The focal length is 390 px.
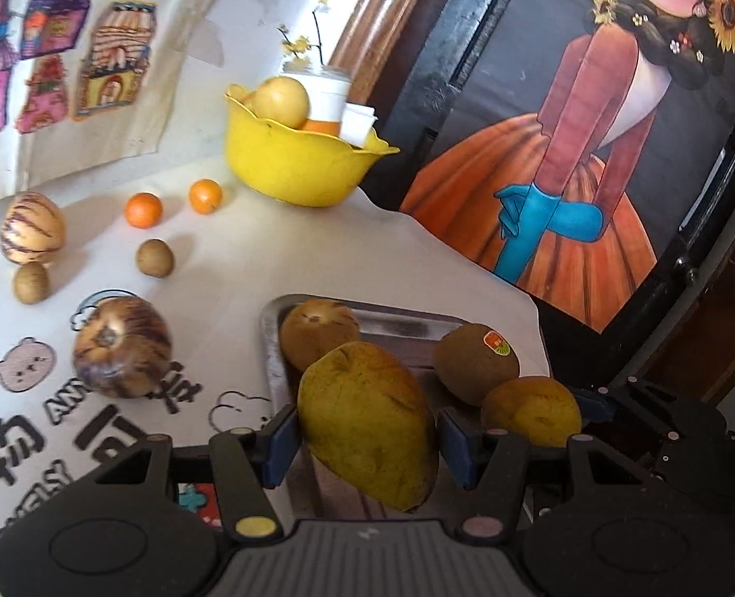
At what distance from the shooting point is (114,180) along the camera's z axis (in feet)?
1.01

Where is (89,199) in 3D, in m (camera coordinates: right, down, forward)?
(-0.254, -0.095, 0.279)

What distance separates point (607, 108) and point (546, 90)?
0.460 ft

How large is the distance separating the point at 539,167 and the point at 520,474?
2.507ft

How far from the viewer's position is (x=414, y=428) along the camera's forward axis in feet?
0.41

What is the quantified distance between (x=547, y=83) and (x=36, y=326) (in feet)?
2.73

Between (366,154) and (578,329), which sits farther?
(578,329)

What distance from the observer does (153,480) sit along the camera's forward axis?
69 mm

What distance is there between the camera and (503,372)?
9.94 inches

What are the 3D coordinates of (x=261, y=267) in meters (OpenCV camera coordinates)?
(-0.088, -0.027, 0.314)

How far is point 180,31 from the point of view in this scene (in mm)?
270

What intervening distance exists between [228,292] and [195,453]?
0.642ft

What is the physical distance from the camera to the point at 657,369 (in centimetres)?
74.8

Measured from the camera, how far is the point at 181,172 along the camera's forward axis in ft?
1.29

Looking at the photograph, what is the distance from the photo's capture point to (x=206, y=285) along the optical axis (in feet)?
0.87

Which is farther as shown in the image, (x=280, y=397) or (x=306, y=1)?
(x=306, y=1)

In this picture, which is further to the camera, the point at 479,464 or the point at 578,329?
the point at 578,329

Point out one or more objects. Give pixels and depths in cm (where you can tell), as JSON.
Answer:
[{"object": "steel tray", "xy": [402, 319], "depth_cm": 31.5}, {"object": "pear", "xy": [532, 411], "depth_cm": 19.4}, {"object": "yellow bowl", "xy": [303, 168], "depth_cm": 38.1}, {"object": "yellow-brown mango", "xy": [370, 424], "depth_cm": 12.3}, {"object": "pale striped melon", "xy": [32, 228]}, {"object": "kiwi", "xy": [475, 363], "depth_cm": 25.3}]
